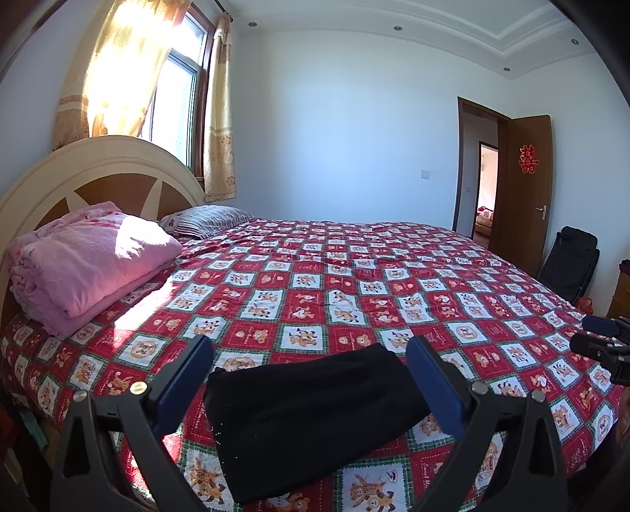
Report the depth value at the red checked quilt at [354, 284]. A rough figure will do. Answer 'n/a' if you can't see it. -> 69 cm
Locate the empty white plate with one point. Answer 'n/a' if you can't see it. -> n/a
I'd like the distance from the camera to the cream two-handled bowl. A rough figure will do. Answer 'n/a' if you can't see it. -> n/a
depth of pixel [405, 134] relative to pixel [502, 294], how much more
A rough figure will do. -> 148 cm
Tell me how far into the scene pixel [501, 367] sits, measured from the camera. A rough figure will do. -> 32 cm
Next: the striped pillow or pixel [343, 216], which is closer to the camera? Answer 'n/a' if you can't see it. -> the striped pillow
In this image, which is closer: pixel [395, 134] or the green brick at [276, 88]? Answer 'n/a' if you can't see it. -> n/a
